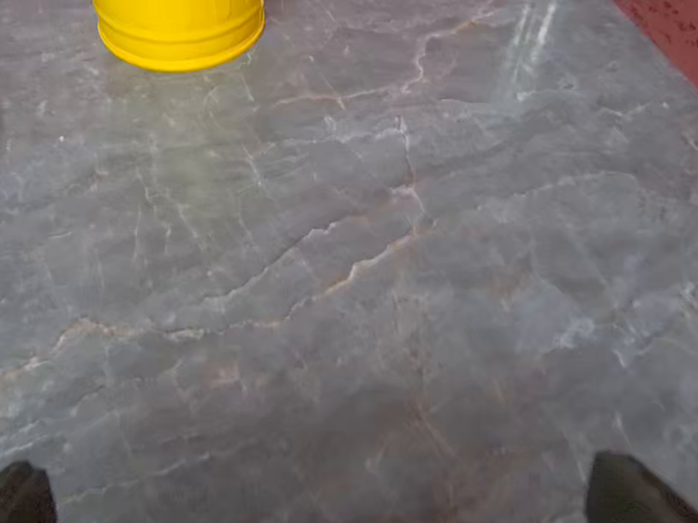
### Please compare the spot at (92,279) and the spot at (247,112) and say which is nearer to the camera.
the spot at (92,279)

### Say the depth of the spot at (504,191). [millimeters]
~257 mm

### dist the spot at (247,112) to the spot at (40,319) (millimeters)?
~127 mm

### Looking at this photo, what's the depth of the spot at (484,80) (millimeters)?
~304 mm

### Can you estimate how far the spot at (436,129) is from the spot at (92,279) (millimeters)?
~166 mm

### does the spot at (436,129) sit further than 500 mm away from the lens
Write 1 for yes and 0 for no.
0

